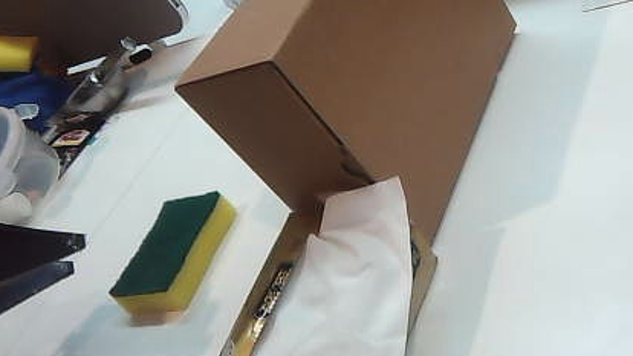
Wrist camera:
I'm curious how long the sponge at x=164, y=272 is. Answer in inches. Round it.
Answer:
5 in
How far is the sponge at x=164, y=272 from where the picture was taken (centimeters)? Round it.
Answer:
56 cm
